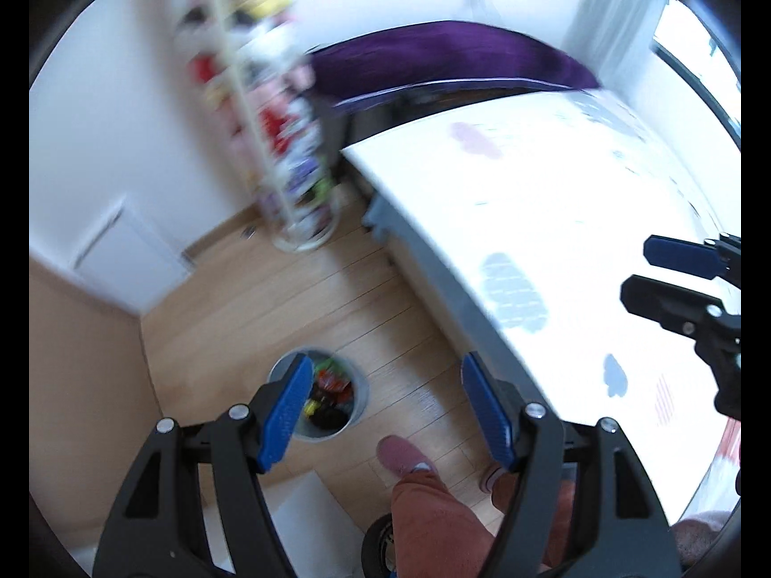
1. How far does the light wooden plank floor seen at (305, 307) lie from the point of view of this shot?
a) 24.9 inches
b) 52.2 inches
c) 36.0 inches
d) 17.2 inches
c
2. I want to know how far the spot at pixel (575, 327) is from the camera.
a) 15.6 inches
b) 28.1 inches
a
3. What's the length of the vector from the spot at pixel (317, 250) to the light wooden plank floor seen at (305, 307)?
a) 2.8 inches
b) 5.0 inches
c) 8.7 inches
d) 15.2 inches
c
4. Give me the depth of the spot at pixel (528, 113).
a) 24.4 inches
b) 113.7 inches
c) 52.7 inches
a
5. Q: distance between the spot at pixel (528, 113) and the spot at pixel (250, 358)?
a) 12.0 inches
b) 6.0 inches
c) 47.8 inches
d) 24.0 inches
c
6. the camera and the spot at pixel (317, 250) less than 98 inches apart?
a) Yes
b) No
a
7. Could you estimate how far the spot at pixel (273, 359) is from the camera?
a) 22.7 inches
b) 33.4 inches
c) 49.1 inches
b
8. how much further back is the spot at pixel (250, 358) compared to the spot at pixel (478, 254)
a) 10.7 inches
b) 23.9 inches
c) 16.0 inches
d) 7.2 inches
c
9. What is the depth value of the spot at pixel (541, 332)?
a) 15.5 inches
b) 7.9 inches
a
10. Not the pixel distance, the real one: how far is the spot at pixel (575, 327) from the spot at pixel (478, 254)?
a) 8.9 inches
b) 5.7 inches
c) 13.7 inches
a
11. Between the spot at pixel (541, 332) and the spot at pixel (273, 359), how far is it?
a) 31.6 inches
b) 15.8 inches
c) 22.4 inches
a
